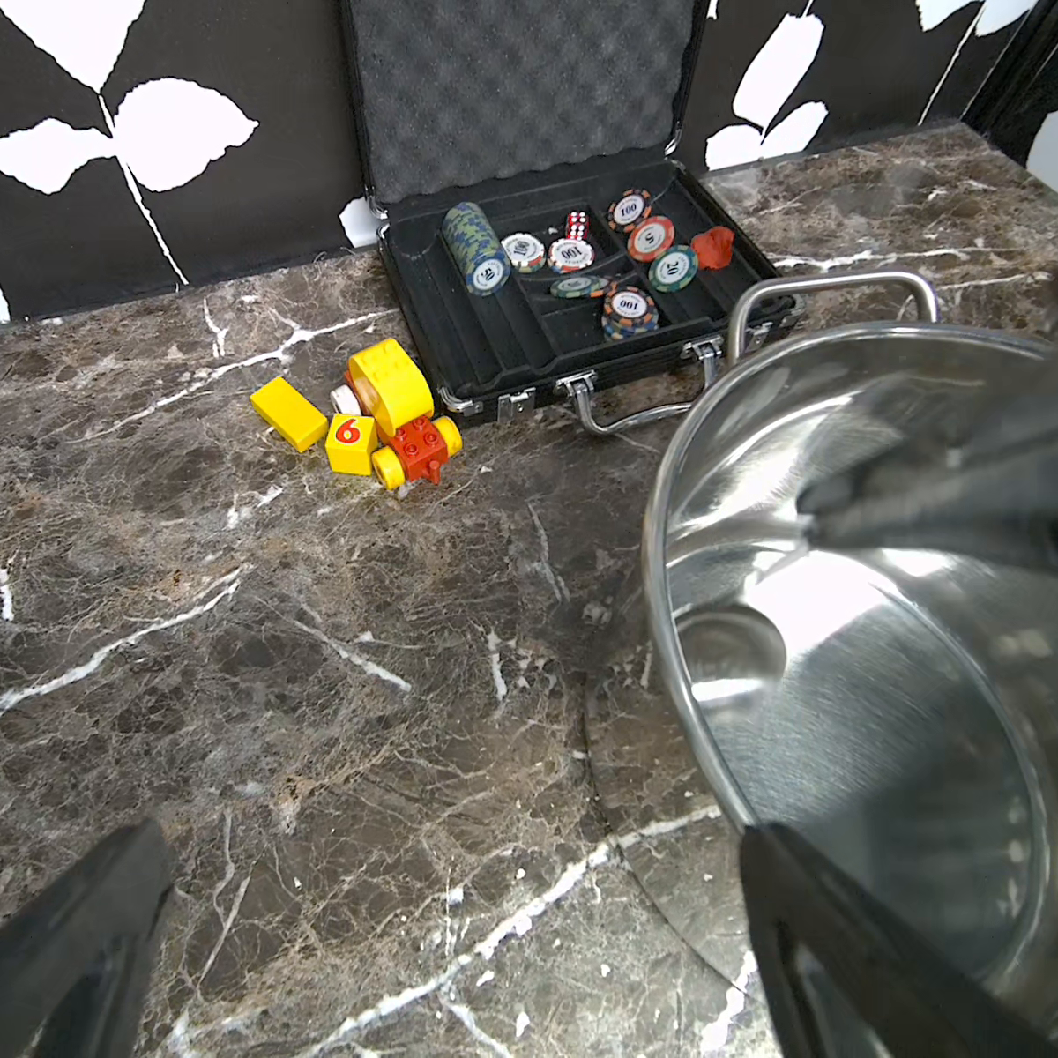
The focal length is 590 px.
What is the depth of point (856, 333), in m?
0.26
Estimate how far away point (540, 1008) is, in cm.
27.8
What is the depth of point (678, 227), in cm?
53.8
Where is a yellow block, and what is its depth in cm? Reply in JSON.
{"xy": [298, 420], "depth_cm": 43.8}
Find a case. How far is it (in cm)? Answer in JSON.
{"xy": [515, 100], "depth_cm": 49.0}
